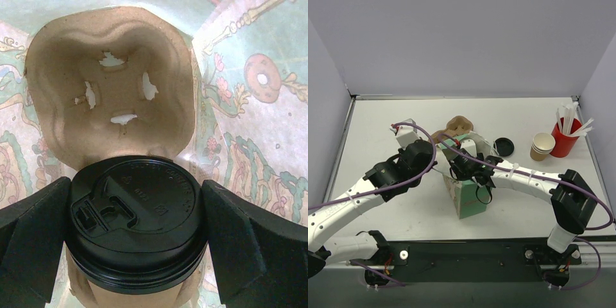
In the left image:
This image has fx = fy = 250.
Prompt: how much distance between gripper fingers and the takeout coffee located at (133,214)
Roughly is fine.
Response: 3 centimeters

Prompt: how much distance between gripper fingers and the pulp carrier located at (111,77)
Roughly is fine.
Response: 7 centimeters

